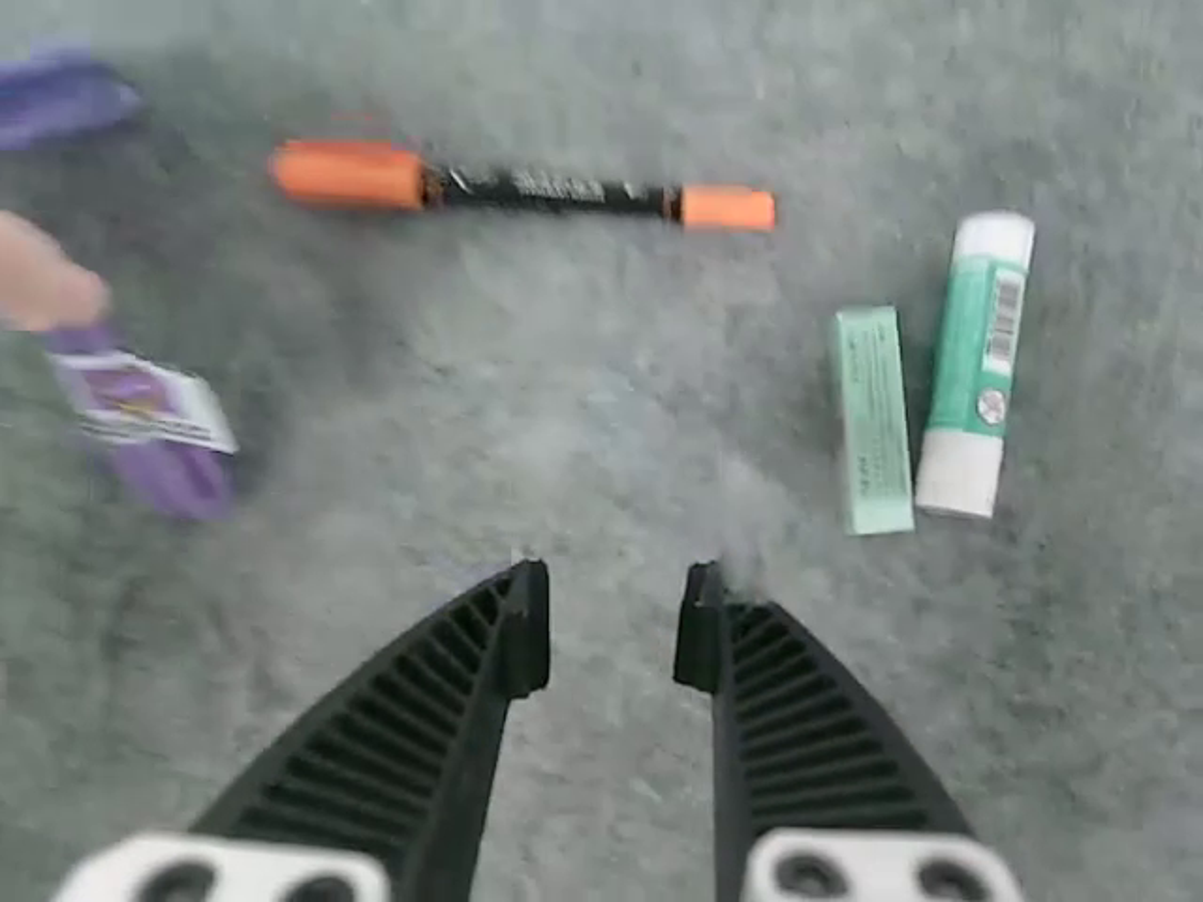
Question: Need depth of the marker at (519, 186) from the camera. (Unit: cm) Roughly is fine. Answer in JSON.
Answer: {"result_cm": 26}

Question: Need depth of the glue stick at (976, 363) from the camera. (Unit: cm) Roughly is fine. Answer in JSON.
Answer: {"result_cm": 23}

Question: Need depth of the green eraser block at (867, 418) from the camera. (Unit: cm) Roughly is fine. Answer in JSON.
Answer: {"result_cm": 24}

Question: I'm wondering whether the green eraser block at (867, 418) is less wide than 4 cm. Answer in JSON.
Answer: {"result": true}

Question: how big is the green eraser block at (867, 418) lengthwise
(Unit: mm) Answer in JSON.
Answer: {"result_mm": 63}

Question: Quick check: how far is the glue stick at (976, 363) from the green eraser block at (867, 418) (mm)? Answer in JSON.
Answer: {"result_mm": 32}

